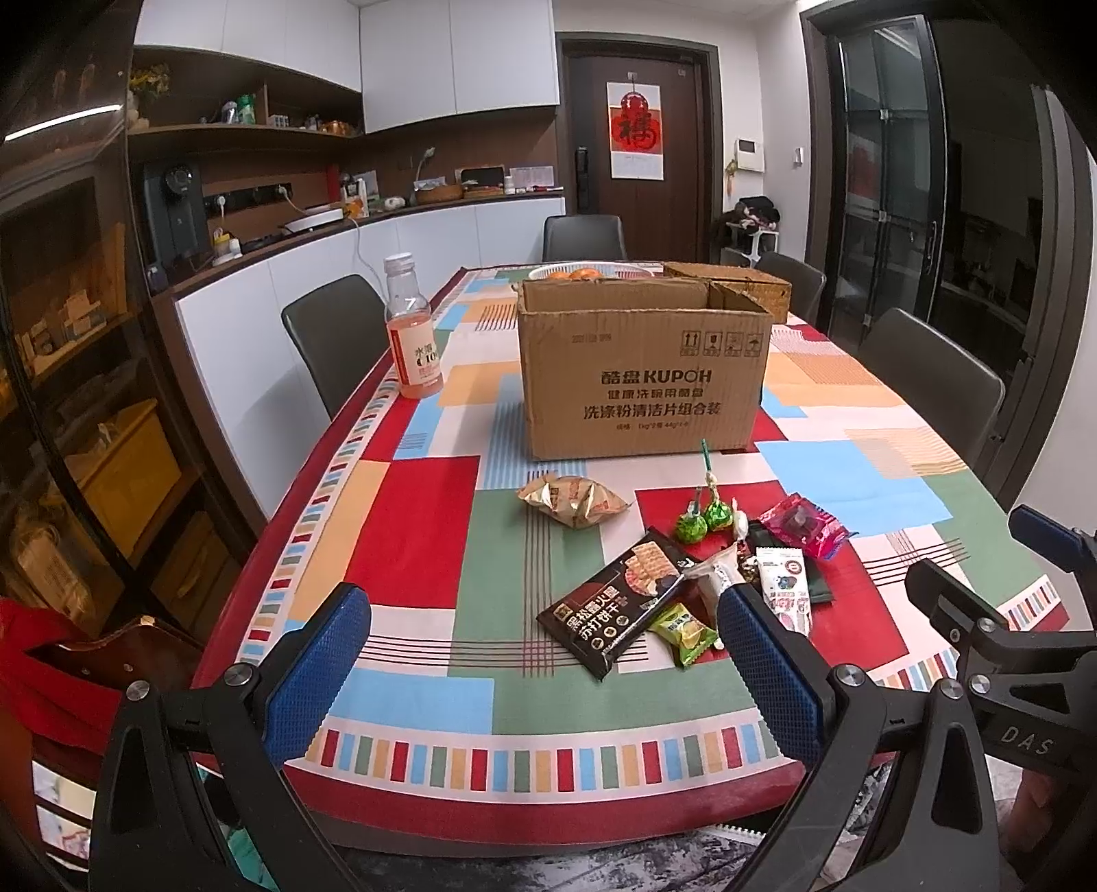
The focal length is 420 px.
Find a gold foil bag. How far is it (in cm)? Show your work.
Location: (573, 499)
Endpoints: (526, 484), (617, 516)
Apparent size = √((617 − 526)² + (516 − 484)²) = 96 px
Physical size ≈ 7.8 cm
Distance = focal length × physical size ÷ apparent size = 420 × 7.8 ÷ 96 = 34.1 cm
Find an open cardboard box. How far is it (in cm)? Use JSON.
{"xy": [642, 374], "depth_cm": 35.6}
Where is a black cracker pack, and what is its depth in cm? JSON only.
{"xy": [621, 608], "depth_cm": 26.3}
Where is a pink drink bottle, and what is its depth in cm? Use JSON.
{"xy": [413, 330], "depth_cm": 49.6}
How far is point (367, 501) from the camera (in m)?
0.383
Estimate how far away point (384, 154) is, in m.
1.822
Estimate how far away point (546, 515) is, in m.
0.359
